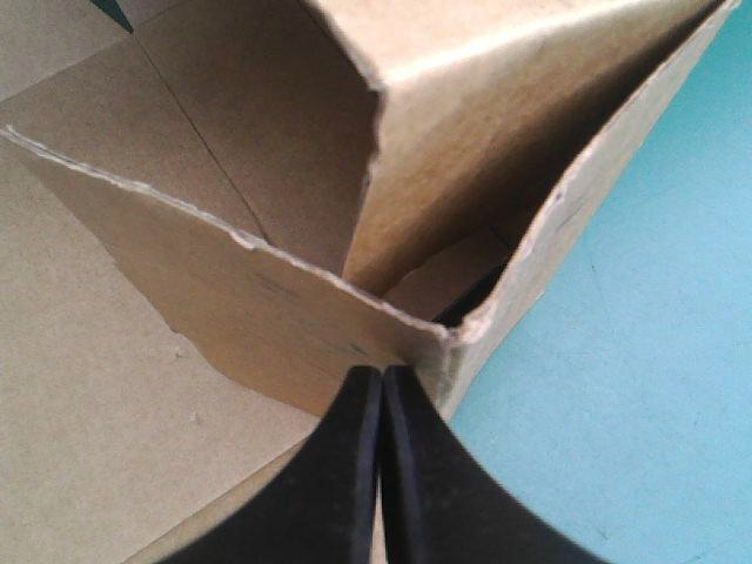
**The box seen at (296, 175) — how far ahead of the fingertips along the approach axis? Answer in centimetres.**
18.1 cm

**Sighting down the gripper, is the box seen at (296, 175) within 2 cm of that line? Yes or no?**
no

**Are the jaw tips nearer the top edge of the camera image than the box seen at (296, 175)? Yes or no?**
no

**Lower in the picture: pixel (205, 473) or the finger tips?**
pixel (205, 473)

